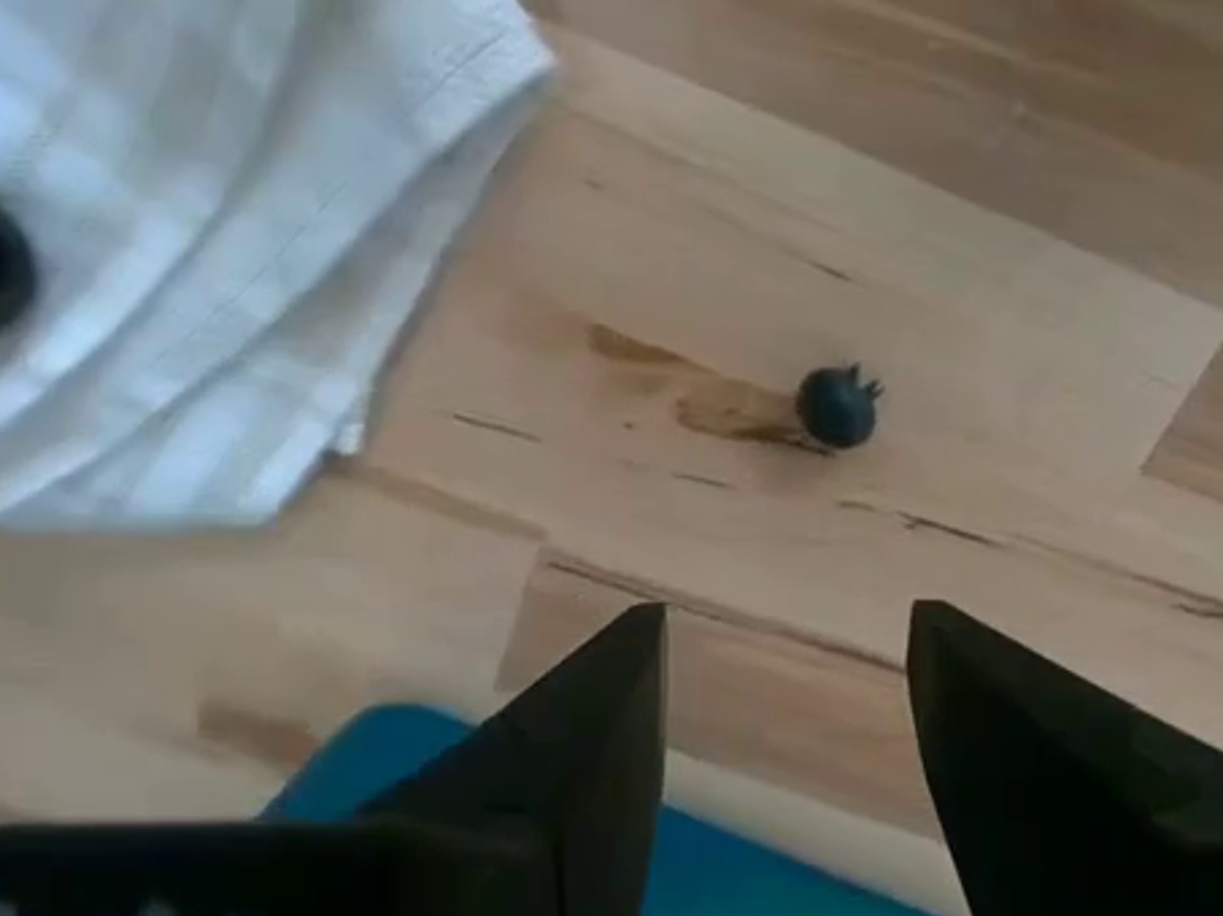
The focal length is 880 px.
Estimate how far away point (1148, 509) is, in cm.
17.0
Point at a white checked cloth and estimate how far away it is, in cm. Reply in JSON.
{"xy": [157, 244], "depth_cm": 13.9}
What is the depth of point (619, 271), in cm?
15.6
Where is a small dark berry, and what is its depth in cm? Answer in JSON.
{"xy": [840, 406], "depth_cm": 15.3}
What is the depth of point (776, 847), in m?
0.211
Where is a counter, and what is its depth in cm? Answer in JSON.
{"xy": [970, 244], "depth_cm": 15.1}
